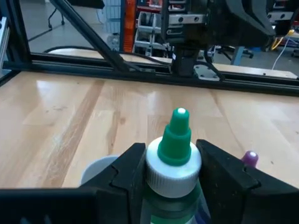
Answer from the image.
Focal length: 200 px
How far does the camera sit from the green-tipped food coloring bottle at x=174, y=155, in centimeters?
8.6 cm

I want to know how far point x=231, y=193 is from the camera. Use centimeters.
6.8 cm

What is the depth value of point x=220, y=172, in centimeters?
7.5 cm

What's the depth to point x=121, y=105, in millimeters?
367 mm

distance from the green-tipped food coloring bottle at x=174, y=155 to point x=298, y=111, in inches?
17.7 in

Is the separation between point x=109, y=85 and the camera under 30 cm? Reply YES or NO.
NO

